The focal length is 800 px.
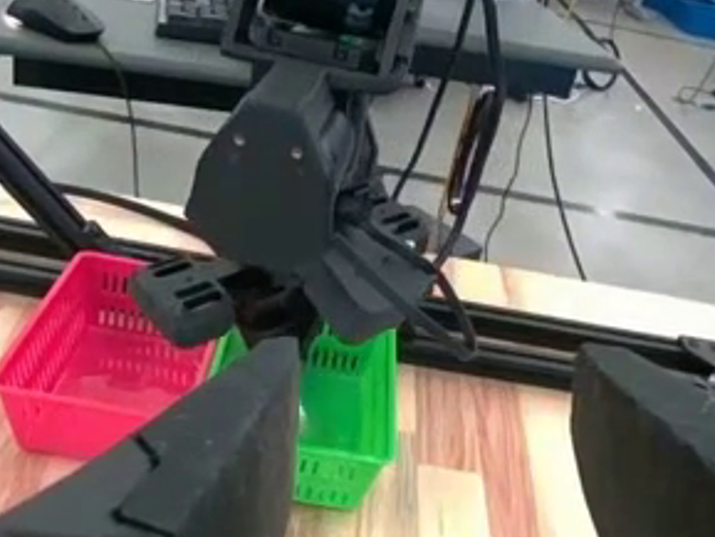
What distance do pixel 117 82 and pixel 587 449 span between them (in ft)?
2.98

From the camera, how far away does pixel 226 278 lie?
0.43 m

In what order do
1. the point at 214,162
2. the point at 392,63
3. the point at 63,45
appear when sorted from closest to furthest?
the point at 214,162, the point at 392,63, the point at 63,45

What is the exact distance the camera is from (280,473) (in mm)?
94

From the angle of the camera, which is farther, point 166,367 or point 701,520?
point 166,367

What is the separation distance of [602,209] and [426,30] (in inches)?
91.54

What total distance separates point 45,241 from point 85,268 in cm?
9.3

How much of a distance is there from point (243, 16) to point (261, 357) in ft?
0.94

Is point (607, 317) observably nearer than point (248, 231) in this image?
No

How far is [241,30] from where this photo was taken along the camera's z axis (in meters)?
0.36

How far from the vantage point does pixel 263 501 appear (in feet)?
0.28

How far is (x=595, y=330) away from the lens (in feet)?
2.24

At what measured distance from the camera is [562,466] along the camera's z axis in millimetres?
559

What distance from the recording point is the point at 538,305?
0.73 m

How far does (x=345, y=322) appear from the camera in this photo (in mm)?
412

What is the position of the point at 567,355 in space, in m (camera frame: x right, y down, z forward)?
(0.169, 0.069, 0.651)

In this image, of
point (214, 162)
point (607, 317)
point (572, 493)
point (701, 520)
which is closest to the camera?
point (701, 520)

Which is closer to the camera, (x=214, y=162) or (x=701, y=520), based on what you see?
(x=701, y=520)

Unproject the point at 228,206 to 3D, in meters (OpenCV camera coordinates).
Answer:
(-0.053, -0.026, 0.334)

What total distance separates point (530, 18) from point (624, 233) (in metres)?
2.03

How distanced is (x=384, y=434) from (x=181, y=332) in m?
0.15

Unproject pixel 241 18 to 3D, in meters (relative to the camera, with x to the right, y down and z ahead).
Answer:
(-0.052, -0.112, 0.354)

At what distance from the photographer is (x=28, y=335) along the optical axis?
0.49m
